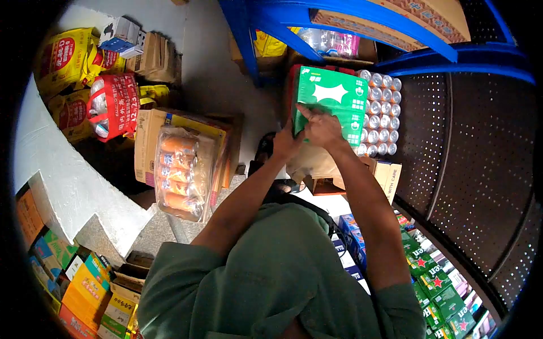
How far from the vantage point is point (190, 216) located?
0.635 m

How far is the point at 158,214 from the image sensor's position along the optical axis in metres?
0.755

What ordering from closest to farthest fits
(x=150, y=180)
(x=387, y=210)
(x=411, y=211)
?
(x=387, y=210), (x=411, y=211), (x=150, y=180)

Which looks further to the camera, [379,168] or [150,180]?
[150,180]

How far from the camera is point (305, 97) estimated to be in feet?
1.543

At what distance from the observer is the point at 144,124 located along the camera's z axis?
23.36 inches

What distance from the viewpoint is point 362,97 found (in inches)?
18.82

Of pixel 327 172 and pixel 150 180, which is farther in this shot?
pixel 150 180

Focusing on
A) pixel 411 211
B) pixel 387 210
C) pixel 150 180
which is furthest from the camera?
pixel 150 180

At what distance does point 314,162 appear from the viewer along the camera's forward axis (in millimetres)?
567

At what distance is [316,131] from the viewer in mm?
407

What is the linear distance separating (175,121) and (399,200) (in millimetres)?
980

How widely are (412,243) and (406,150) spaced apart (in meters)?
0.992

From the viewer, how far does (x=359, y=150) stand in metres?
0.634

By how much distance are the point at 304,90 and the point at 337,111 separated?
0.119 meters

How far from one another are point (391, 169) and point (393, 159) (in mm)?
97

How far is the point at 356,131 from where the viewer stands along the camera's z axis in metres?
0.520

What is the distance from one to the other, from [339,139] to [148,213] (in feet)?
2.851

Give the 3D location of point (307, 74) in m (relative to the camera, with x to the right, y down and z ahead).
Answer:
(0.076, -0.266, 0.441)

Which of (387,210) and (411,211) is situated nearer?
(387,210)

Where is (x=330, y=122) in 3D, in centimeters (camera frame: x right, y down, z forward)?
(11.9, -11.0, 39.6)

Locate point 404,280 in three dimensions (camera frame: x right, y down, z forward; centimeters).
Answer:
(20.9, 18.9, 19.3)

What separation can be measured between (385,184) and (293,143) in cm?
42.5
